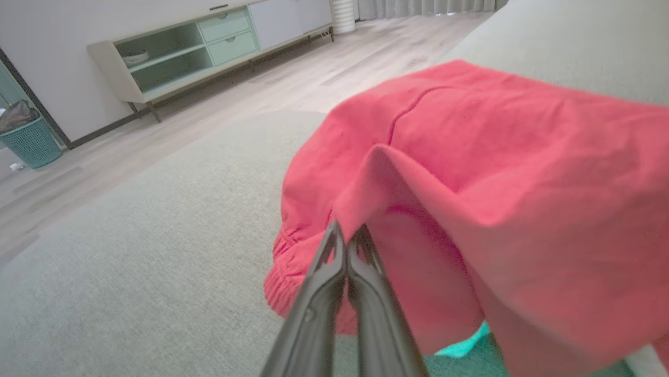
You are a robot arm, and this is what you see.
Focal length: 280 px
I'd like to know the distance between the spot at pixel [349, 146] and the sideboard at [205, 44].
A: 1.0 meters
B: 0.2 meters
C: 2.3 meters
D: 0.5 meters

C

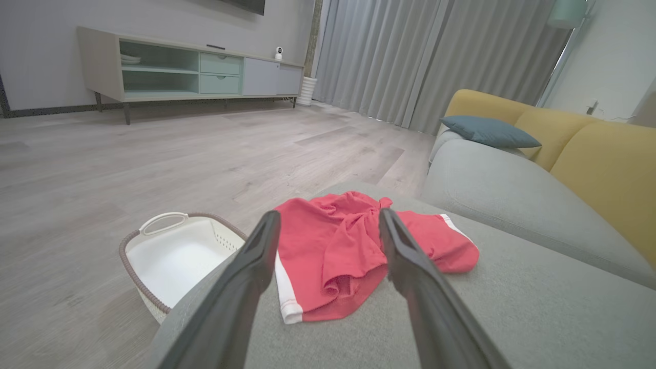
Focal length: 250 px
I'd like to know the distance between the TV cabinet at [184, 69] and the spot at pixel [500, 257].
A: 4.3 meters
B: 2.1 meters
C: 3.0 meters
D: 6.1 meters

B

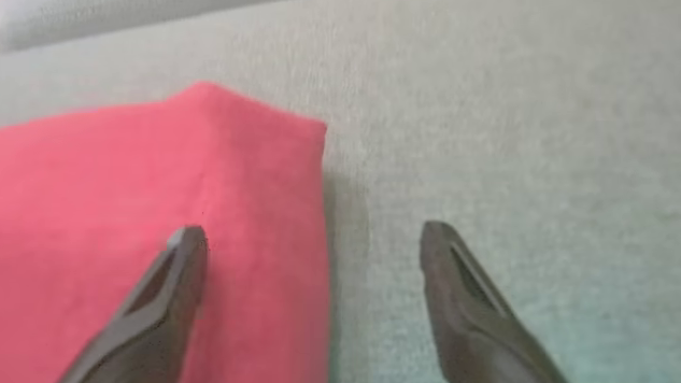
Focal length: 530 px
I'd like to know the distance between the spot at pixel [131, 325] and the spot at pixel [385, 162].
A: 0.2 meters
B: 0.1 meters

B

